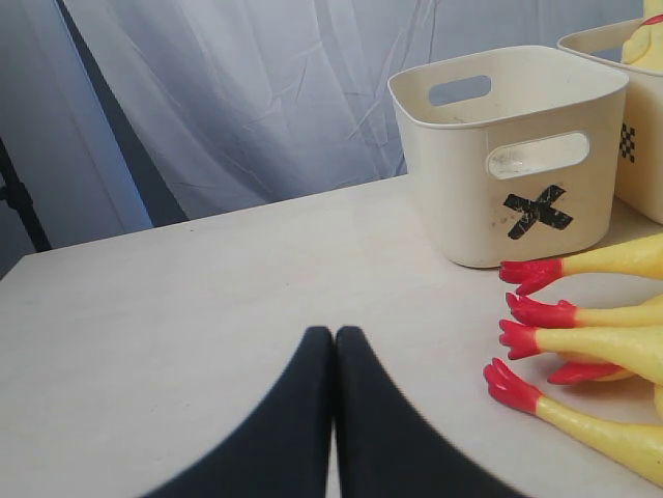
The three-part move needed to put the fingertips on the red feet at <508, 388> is 10.9 centimeters right, 13.6 centimeters down and 16.5 centimeters forward.
